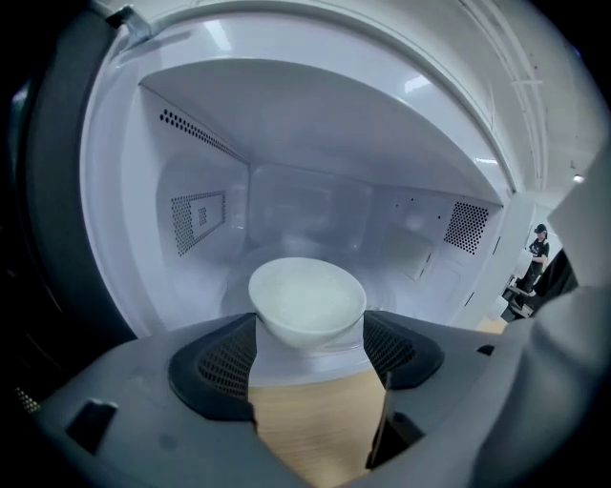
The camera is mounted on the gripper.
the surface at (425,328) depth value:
50 millimeters
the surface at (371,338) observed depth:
75 millimeters
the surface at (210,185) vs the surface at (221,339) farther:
The surface at (210,185)
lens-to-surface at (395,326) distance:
60 millimeters
